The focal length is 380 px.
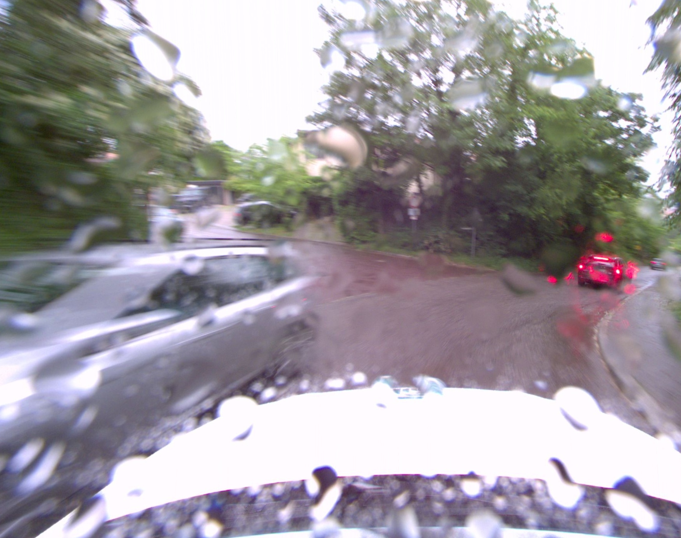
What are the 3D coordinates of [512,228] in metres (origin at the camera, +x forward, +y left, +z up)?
(18.66, -9.20, 2.10)

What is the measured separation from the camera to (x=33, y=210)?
8.99 metres

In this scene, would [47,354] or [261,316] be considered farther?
[261,316]

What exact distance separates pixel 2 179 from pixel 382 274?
950 cm

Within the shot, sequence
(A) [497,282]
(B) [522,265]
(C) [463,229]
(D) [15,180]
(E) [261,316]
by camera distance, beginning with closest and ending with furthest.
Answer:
(E) [261,316], (D) [15,180], (A) [497,282], (C) [463,229], (B) [522,265]

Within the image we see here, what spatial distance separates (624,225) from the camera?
35.5 metres

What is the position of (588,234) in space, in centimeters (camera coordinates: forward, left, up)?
(2641, -1946, 262)

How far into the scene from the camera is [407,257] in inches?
697

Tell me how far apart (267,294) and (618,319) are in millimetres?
7195

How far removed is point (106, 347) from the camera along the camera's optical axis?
2450 mm

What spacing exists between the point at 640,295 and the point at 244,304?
1404 cm

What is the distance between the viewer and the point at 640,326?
621cm

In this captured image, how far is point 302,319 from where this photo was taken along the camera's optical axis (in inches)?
173

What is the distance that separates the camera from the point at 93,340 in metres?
2.46

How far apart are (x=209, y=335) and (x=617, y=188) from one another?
34.5 metres

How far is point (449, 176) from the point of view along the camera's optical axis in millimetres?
17161

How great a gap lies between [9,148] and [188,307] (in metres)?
8.58

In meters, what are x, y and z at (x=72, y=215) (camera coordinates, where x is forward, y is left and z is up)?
(9.44, 5.78, 1.22)

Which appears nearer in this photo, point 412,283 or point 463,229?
point 412,283

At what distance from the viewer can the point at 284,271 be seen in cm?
437

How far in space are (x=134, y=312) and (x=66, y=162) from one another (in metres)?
12.2

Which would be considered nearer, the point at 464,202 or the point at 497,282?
the point at 497,282

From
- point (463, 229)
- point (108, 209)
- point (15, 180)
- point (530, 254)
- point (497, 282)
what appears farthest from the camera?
point (530, 254)
